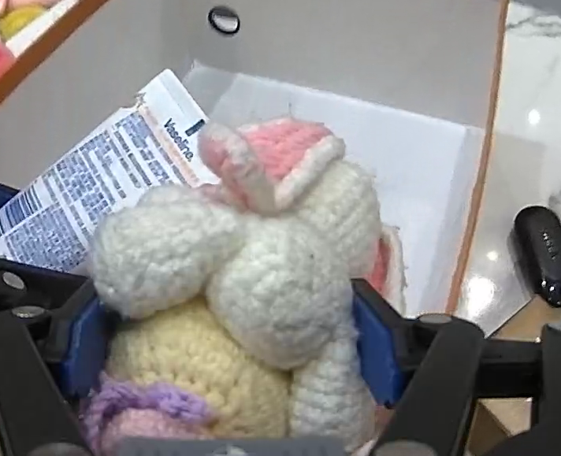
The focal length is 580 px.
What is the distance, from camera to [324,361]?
0.118 metres

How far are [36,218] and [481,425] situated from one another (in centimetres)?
19.2

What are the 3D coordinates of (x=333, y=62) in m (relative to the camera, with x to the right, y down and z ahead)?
(0.035, -0.107, 0.373)

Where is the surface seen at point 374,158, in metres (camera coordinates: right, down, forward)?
(0.057, -0.041, 0.355)

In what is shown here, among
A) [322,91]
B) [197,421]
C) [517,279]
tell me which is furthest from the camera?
[322,91]

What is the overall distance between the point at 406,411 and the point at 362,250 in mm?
67

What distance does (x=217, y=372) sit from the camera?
0.366 ft

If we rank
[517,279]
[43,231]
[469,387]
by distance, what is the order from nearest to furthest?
[469,387]
[43,231]
[517,279]

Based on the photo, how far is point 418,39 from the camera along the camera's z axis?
333 mm

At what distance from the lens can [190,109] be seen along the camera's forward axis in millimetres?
205

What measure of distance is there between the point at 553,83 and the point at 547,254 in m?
0.167

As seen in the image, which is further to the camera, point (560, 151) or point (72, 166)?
point (560, 151)

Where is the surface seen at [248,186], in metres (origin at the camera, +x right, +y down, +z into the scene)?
(-0.007, -0.009, 0.125)

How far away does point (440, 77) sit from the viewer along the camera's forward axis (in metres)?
0.345

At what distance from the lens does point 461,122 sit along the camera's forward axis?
36.4 cm

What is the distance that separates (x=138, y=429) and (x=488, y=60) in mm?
291

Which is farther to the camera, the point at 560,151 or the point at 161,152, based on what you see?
the point at 560,151

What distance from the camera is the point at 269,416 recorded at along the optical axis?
11.4cm

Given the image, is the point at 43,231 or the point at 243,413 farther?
the point at 43,231

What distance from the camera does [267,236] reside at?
0.118 m

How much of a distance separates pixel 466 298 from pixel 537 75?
0.665 feet

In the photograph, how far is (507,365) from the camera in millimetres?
91

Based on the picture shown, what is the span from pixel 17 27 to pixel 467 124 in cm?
35.8
